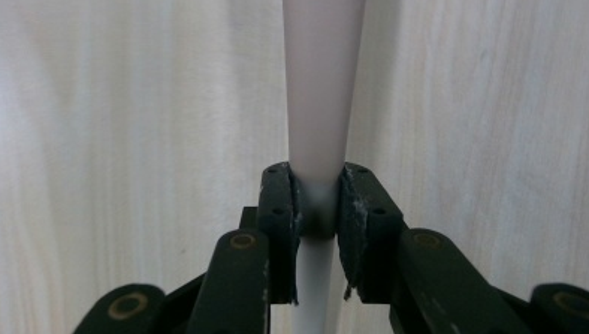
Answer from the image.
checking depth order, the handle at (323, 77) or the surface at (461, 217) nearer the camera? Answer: Of the handle at (323, 77) and the surface at (461, 217), nearest the camera position is the handle at (323, 77).
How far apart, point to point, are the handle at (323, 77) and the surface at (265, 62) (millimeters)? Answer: Between the handle at (323, 77) and the surface at (265, 62), the distance is 75mm.
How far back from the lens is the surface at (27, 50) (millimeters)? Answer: Relative to the camera, the surface at (27, 50) sits at a depth of 149mm.
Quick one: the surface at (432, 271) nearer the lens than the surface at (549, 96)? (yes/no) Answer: Yes.
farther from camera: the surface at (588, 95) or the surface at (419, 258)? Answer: For the surface at (588, 95) versus the surface at (419, 258), the deeper object is the surface at (588, 95).
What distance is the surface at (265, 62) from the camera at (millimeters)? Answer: From the lens, the surface at (265, 62) is about 141mm away.
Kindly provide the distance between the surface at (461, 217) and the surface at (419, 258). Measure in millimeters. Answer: The straight-line distance between the surface at (461, 217) and the surface at (419, 258) is 91mm.
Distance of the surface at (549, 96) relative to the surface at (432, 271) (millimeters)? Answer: The Euclidean distance from the surface at (432, 271) to the surface at (549, 96) measures 116mm.
